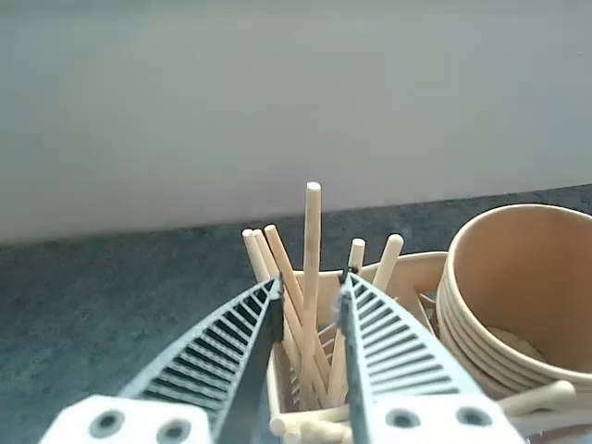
What's the camera depth reading for the spot at pixel column 324, row 216, in cm? Tell me briefly. Depth: 43.7 centimeters.
In this picture, how far from the camera is the pale wall near column 296, row 92, in cm? Tell me briefly. It's about 34.7 centimeters away.
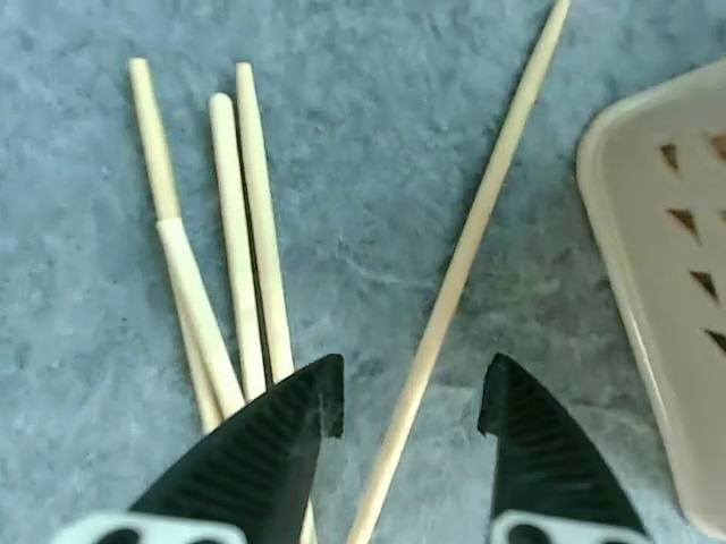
What's the camera depth reading for the carpet near column 374, row 113, in cm? Tell me briefly. Depth: 13.9 centimeters.
In this picture, how far from the camera is the basket near column 669, row 261, in cm? Tell me briefly. It's about 13.1 centimeters away.
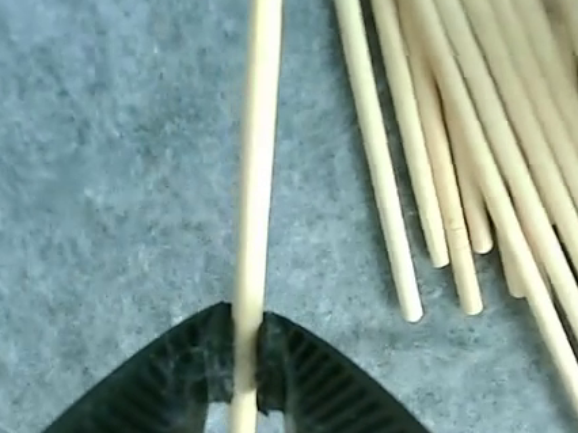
What's the camera depth reading for the spot at pixel column 33, row 151, in cm? Tell me briefly. Depth: 15.8 centimeters.
In this picture, how far from the camera is the spot at pixel column 563, row 139, in cm? Tell me briefly. It's about 16.0 centimeters away.
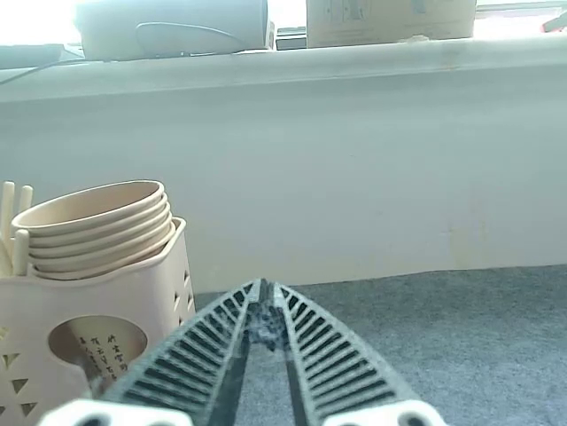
What's the camera depth reading for the basket near column 89, row 355, in cm? Tell me briefly. Depth: 21.2 centimeters.
In this picture, how far from the camera is the pale wall near column 354, row 159, in cm? Tell me briefly. It's about 45.3 centimeters away.
